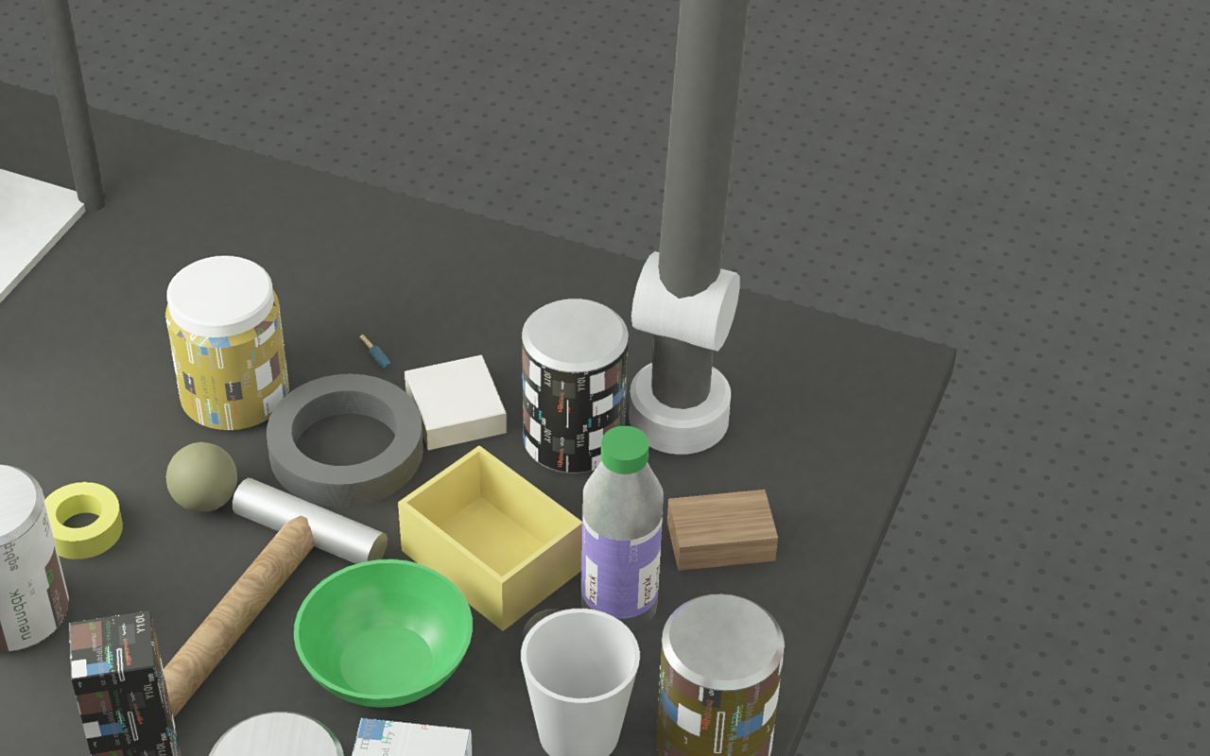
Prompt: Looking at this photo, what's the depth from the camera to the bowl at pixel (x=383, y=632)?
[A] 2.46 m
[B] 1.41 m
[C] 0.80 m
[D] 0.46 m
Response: [B] 1.41 m

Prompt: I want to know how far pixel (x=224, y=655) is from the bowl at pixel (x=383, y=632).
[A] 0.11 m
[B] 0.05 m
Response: [A] 0.11 m

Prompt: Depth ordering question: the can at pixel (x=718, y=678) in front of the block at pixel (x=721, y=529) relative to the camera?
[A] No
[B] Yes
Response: [B] Yes

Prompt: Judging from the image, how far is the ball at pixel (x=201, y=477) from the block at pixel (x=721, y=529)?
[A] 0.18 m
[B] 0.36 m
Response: [B] 0.36 m

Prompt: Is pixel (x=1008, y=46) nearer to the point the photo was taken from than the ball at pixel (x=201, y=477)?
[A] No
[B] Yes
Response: [A] No

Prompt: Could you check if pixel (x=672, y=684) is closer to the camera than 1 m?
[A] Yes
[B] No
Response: [B] No

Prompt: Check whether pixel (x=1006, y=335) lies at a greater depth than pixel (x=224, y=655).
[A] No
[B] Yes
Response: [B] Yes

